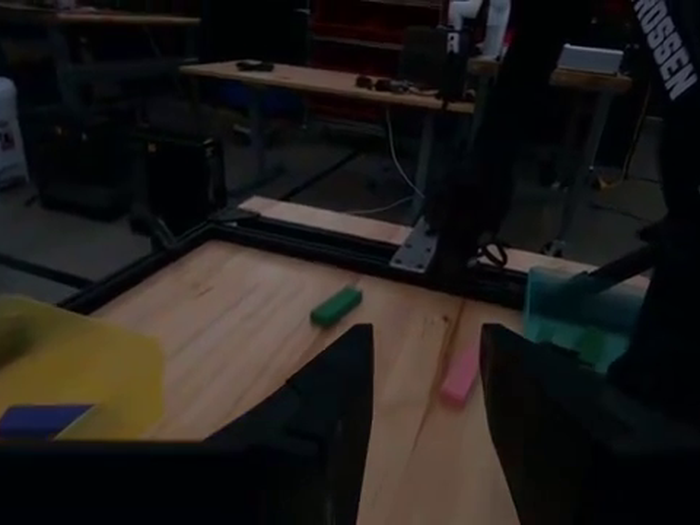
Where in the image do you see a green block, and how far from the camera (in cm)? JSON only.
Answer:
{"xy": [336, 305], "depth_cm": 56.6}

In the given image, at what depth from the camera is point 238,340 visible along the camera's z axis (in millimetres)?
524

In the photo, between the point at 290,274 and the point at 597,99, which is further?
the point at 597,99

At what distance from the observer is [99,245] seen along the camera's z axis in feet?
8.086

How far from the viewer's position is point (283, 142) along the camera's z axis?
404.8 cm

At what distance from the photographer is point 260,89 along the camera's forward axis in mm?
3177

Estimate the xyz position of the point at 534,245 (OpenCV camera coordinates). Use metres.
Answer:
(1.010, -0.092, 2.508)

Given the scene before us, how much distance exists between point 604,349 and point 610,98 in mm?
2183

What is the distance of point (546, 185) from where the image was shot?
326.5 centimetres

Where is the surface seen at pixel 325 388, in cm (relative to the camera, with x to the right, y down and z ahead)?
(-0.4, 2.0, 7.4)

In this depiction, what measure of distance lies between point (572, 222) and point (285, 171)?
1.959m

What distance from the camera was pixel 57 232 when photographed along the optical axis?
8.448 feet

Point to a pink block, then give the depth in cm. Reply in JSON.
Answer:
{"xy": [460, 375], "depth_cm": 46.7}

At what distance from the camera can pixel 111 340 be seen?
42.3 centimetres

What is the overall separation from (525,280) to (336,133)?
358.3cm

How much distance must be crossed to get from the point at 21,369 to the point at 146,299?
5.86 inches

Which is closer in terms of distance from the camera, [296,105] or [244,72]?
[244,72]

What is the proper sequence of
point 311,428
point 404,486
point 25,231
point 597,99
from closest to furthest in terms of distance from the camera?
1. point 311,428
2. point 404,486
3. point 597,99
4. point 25,231

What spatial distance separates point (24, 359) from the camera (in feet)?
1.541
